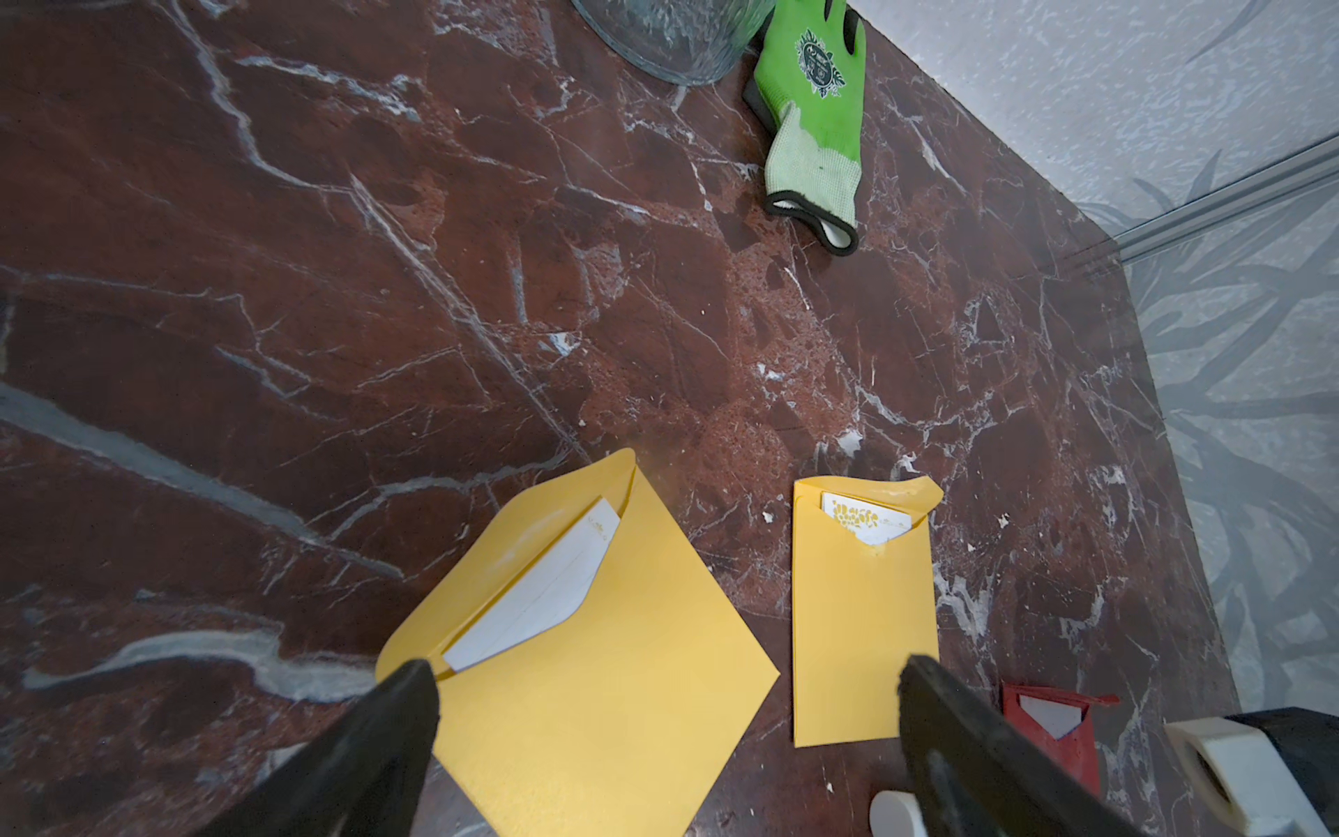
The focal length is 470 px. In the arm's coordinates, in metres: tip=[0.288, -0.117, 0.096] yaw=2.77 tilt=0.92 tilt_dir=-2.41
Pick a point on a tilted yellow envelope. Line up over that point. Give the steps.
Tilted yellow envelope: at (600, 687)
Going straight down, the gripper lands at: (546, 641)
Offset right in the image ≈ 0.021 m
Offset up in the image ≈ -0.015 m
Image right, in the arm's axes = (cos(yaw), sin(yaw)) = (cos(2.77), sin(2.77)) = (-0.932, 0.363)
Image up, in the arm's axes = (-sin(yaw), cos(yaw)) = (-0.363, -0.932)
Move = offset right × image right + offset up × image up = 0.021 × (-0.932, 0.363) + (-0.015) × (-0.363, -0.932) = (-0.014, 0.022) m
Target = tip + move = (0.288, -0.117) + (-0.014, 0.022) = (0.274, -0.095) m
Distance to move = √((-0.014)² + 0.022²) = 0.026 m
Lined up to begin with (within 0.02 m)? 0.026 ≥ 0.02, so no
